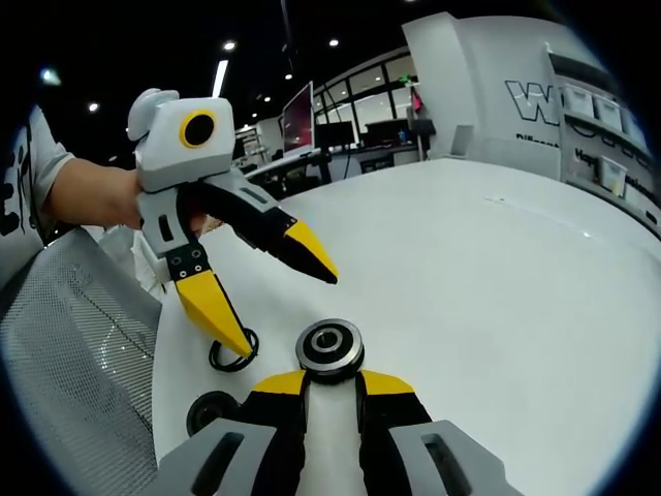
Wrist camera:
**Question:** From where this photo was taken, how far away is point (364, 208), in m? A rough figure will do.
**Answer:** 0.39 m

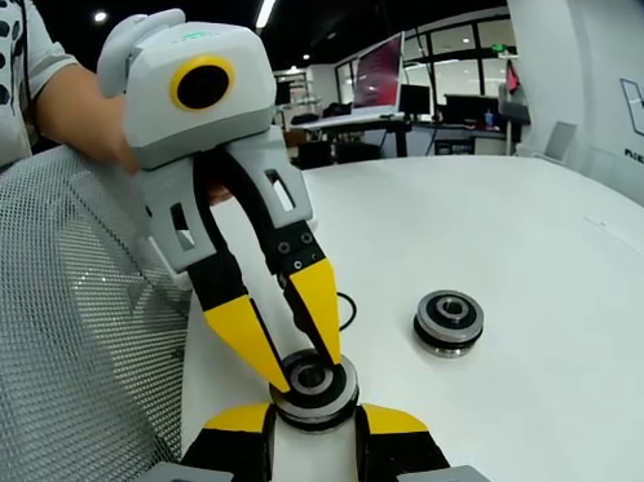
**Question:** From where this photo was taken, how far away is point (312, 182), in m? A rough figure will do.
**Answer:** 0.50 m

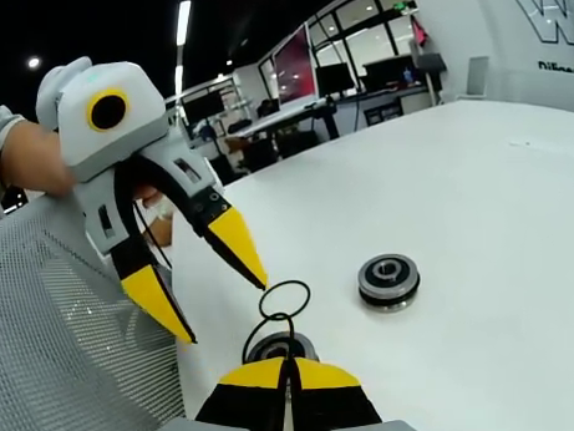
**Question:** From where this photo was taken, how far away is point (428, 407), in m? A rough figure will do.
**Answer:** 0.09 m

